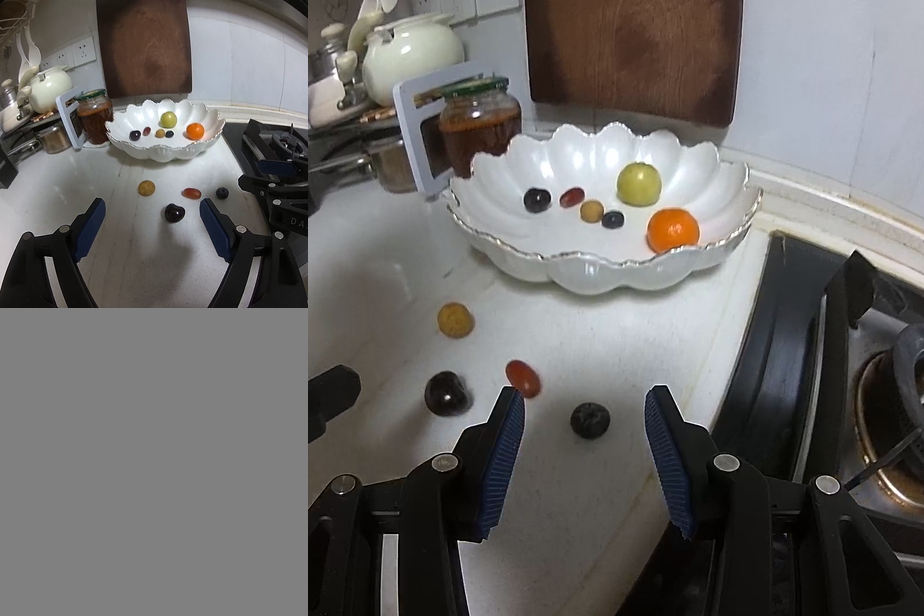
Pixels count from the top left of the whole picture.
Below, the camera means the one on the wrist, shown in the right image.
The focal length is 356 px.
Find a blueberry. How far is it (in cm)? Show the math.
Pixel: (589, 420)
Edge pixels: (570, 414), (608, 427)
Span in pixels = sqrt((608 - 570)**2 + (427 - 414)**2) = 40 px
Actual span ~ 2.2 cm
Depth = focal length * actual span / span in pixels = 356 * 2.2 / 40 = 19.6 cm
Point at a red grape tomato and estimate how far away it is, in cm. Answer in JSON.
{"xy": [523, 377], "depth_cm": 21.3}
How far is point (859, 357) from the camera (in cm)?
20.5
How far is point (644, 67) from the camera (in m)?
0.328
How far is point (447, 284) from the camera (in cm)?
30.5
